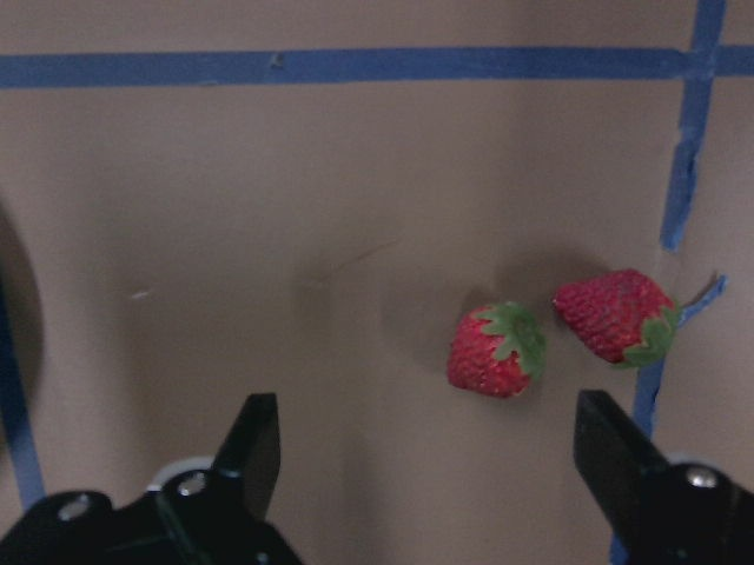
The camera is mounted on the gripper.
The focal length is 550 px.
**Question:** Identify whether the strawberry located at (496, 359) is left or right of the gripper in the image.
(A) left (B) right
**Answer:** (B)

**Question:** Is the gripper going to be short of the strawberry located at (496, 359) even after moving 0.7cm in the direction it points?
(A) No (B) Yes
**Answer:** (B)

